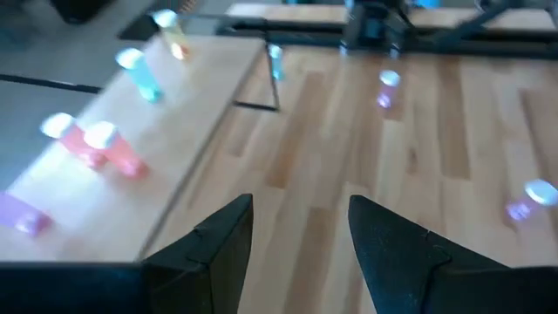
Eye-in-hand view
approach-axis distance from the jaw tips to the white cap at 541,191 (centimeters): 19.6
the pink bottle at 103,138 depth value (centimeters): 25.5
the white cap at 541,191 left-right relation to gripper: right
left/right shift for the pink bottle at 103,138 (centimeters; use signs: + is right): -17.2
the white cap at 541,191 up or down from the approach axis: down
